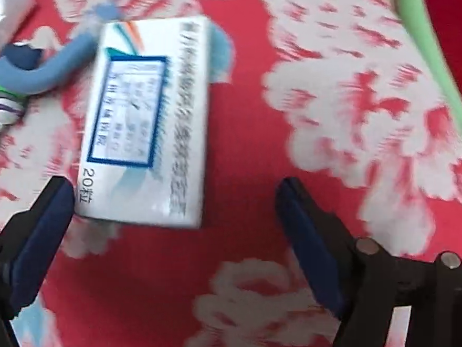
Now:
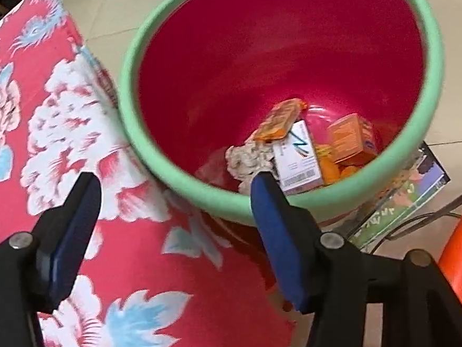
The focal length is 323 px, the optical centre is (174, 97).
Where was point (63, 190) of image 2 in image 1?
[372, 140]
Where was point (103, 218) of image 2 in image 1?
[435, 196]
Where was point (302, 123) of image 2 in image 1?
hidden
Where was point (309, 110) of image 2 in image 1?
hidden
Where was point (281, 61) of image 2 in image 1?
hidden
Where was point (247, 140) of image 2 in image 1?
hidden
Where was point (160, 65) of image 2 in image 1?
hidden
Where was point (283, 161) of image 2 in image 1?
hidden
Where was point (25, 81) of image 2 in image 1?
out of view
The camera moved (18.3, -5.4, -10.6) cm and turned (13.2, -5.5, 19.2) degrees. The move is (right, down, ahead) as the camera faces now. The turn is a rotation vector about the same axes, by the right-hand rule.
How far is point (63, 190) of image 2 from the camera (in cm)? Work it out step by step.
Same point in image 1: (372, 140)
Lens distortion: too large to triangulate
Depth ≈ 21.6 cm
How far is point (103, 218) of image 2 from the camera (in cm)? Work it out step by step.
Same point in image 1: (435, 196)
Lens distortion: too large to triangulate
Depth ≈ 19.0 cm
